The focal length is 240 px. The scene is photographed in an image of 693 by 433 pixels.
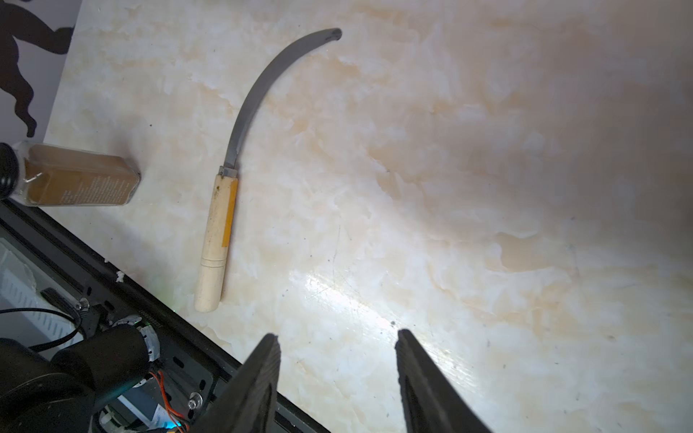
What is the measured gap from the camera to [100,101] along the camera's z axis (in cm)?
30.6

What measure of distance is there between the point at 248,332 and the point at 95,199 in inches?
7.94

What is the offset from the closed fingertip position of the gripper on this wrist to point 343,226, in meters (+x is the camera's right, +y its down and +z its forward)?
(0.003, -0.037, 0.130)

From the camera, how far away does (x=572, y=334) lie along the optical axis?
7.11 inches

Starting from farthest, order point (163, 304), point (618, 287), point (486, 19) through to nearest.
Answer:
point (163, 304), point (486, 19), point (618, 287)

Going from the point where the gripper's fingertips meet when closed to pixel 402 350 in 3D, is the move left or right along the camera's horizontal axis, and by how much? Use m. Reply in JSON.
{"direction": "right", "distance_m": 0.024}

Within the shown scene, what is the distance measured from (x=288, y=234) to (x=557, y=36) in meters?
0.267

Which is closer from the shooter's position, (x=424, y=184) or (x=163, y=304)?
(x=424, y=184)

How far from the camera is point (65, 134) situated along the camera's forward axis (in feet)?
1.051

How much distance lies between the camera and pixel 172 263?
0.274 meters

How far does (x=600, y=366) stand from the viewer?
176 mm

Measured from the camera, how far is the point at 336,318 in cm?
22.6

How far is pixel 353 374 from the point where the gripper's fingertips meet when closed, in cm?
15.5

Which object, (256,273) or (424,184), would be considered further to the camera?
(256,273)

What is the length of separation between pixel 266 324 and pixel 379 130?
0.680ft

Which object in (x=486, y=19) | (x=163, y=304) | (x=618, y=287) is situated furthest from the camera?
(x=163, y=304)

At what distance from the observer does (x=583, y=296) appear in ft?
0.588

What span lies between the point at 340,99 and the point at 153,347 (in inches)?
12.08

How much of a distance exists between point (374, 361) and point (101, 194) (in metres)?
0.313

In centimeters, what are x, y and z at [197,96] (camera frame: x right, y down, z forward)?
(-15.6, -11.7, 26.8)

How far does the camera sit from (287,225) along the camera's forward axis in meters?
0.239

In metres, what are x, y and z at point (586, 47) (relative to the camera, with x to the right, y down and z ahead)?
(0.185, -0.113, 0.181)

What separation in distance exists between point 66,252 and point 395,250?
1.387 feet

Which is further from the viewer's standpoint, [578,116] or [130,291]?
[130,291]

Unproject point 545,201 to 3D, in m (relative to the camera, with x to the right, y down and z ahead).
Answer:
(0.159, -0.006, 0.186)

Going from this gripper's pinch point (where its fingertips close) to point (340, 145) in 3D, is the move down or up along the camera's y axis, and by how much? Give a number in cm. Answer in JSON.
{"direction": "up", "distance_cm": 10.7}

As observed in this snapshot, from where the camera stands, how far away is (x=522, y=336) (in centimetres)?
18.9
